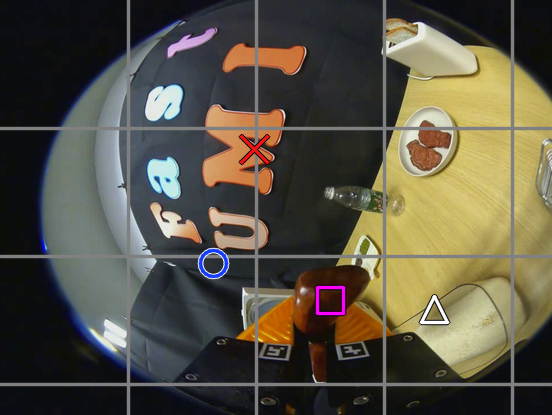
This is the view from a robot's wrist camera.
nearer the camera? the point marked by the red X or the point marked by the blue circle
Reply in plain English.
It looks like the point marked by the red X is nearer.
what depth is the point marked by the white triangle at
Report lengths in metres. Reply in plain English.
0.21 metres or so.
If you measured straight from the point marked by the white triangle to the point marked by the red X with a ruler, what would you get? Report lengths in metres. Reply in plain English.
The distance is about 0.75 metres.
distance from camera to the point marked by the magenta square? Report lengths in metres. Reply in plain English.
Approximately 0.07 metres.
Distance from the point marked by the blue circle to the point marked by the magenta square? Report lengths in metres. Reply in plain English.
Roughly 1.05 metres.
